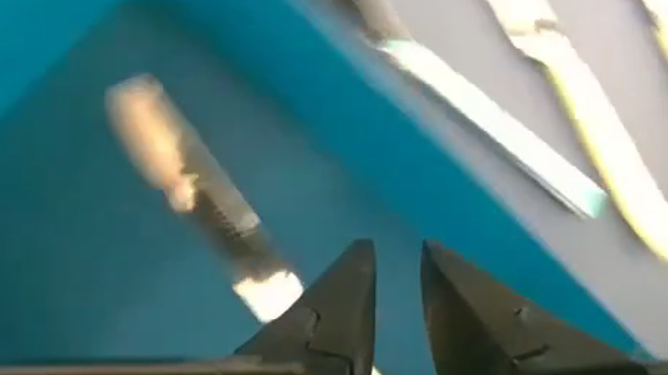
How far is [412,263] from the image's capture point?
195 millimetres

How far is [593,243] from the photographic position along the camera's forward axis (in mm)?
225

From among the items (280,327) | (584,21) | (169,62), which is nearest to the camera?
(280,327)

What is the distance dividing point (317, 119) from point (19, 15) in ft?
0.305

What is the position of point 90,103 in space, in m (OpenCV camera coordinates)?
(-0.081, -0.028, 0.160)

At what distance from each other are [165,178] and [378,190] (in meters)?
0.078

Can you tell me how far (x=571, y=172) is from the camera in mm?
216

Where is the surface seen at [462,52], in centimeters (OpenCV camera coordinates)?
(5.5, -5.8, 19.9)

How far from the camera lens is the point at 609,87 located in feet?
0.726

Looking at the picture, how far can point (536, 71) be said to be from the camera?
8.24 inches

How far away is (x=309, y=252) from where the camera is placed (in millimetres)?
184

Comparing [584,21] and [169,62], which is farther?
[584,21]

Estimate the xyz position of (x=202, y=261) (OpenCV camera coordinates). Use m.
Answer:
(-0.047, 0.026, 0.175)

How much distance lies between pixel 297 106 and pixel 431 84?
60 millimetres

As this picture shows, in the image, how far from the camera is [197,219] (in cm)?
17.2

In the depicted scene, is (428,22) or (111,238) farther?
(428,22)

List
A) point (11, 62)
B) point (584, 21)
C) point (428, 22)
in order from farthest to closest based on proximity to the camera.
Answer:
point (584, 21)
point (428, 22)
point (11, 62)

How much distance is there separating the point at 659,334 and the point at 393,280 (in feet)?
0.526

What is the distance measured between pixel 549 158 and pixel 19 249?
0.688 ft

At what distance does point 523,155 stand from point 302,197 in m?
0.101

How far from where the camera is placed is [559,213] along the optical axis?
219mm

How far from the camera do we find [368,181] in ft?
0.607
